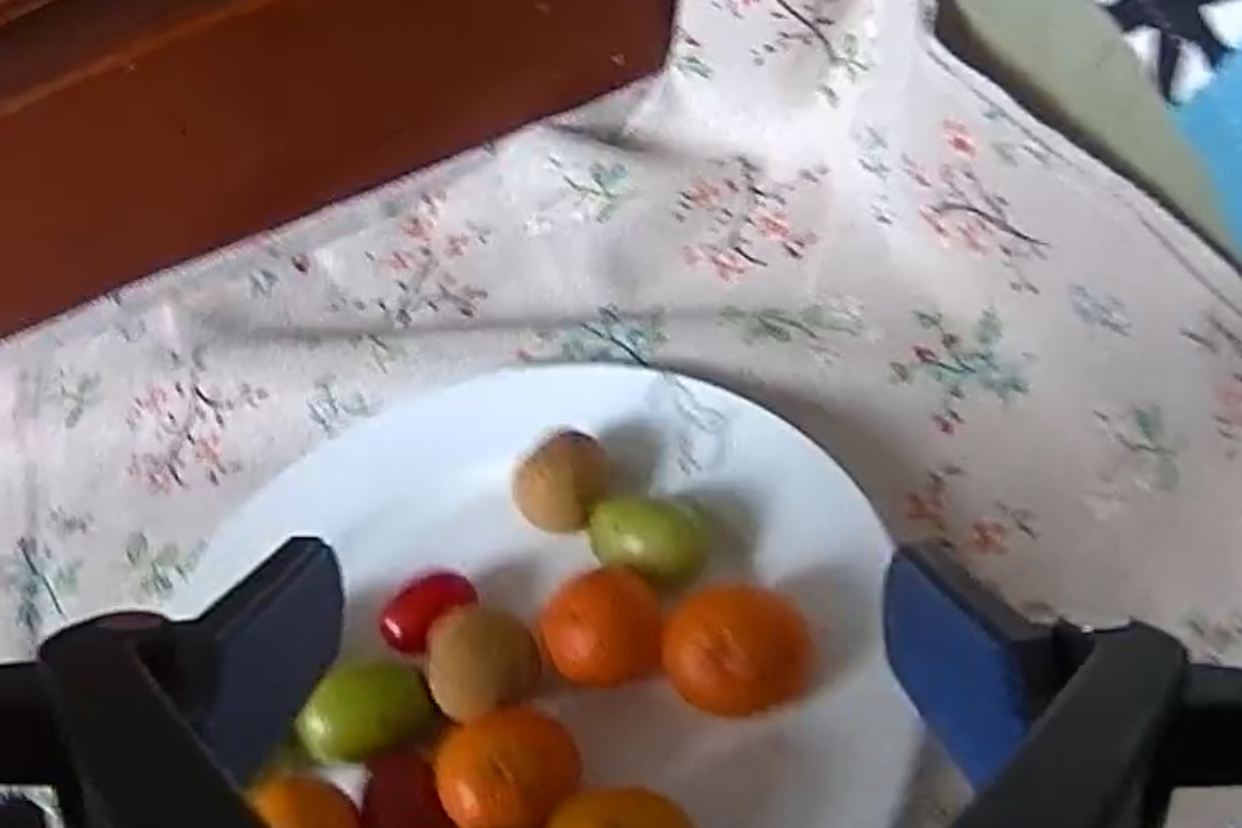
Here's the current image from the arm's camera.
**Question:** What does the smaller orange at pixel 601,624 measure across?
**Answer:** About 2.9 centimeters, judging by the image.

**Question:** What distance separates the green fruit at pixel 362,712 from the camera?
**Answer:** Estimated at 26.8 centimeters.

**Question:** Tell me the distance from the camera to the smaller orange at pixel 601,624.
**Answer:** It's about 27.4 centimeters away.

